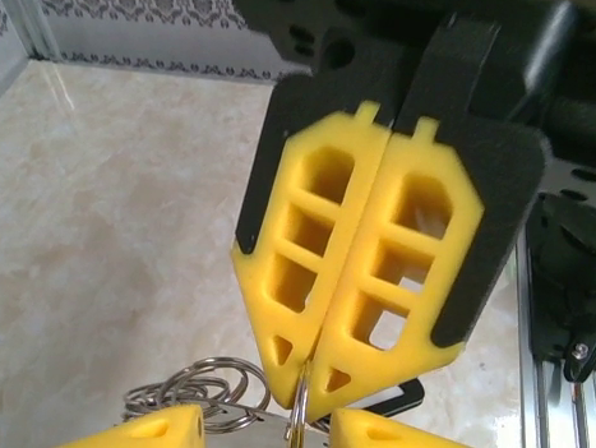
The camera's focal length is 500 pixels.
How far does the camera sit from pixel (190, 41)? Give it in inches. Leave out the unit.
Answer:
30
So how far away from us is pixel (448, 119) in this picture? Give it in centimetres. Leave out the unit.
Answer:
9
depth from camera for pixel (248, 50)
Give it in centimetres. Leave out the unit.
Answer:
76
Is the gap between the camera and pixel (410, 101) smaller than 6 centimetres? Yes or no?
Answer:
No.
